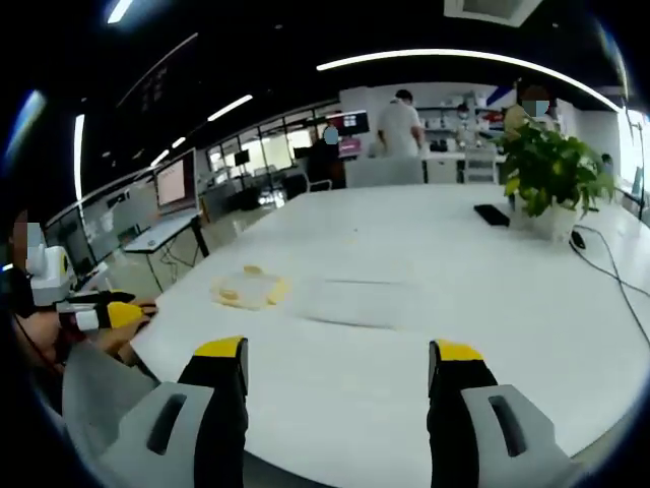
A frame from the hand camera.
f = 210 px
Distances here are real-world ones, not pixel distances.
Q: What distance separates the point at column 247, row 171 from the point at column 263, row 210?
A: 59.4 in
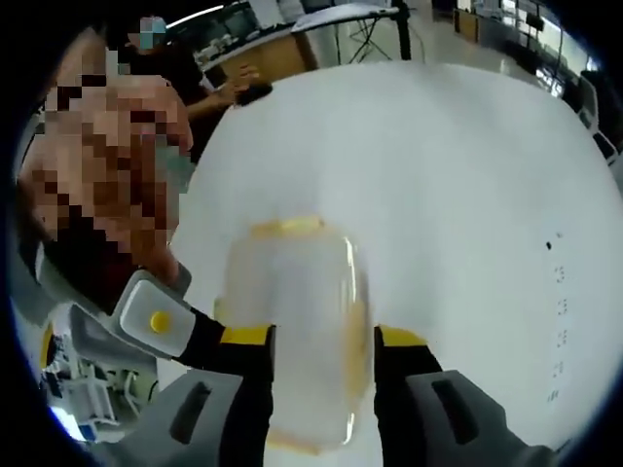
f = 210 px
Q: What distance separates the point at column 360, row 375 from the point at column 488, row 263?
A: 6.8 in
